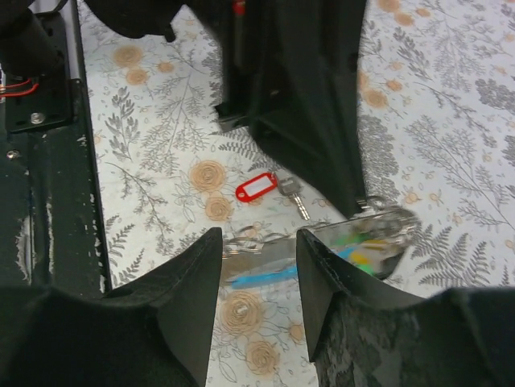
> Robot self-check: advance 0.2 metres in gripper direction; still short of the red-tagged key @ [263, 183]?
no
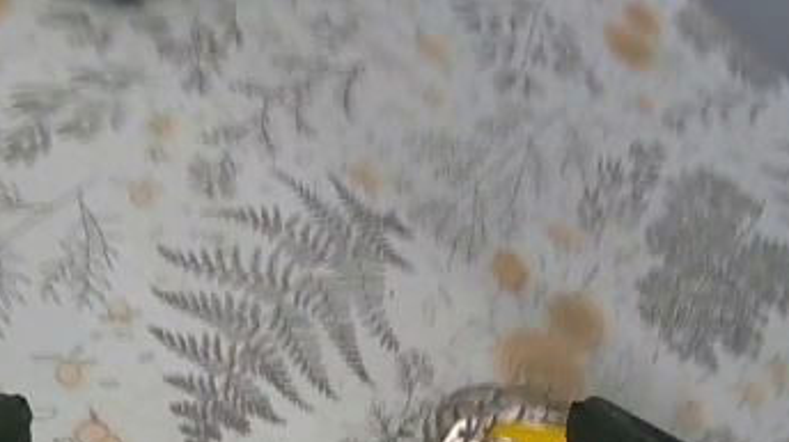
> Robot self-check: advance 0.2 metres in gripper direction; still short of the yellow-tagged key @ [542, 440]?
no
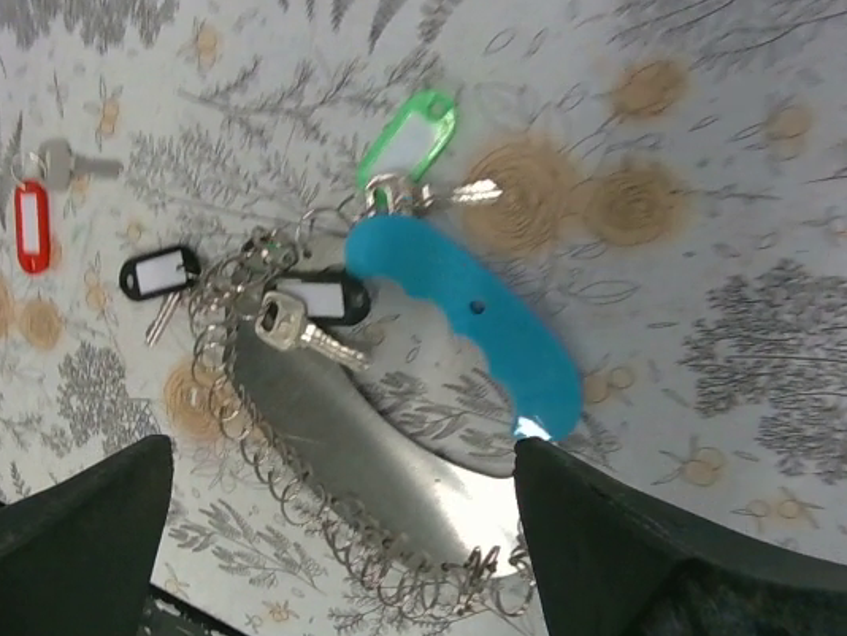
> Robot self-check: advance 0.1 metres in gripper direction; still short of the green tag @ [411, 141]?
yes
